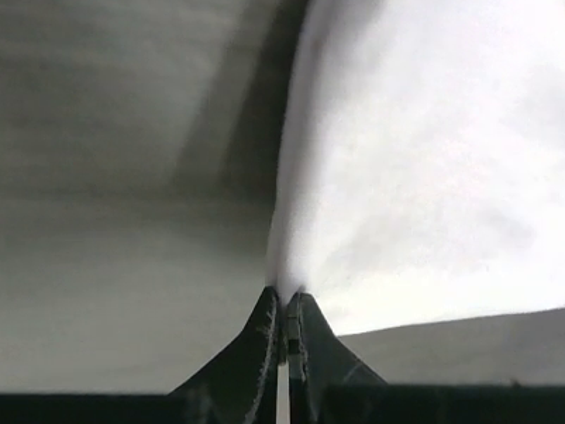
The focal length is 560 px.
What's the depth of point (444, 375) in this frame in centimeters?
31.8 centimetres
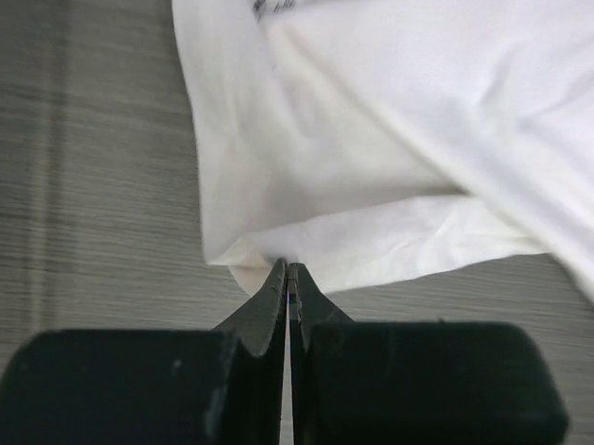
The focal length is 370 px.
What's the depth of point (491, 126) in this frame in centimeters?
21.7 centimetres
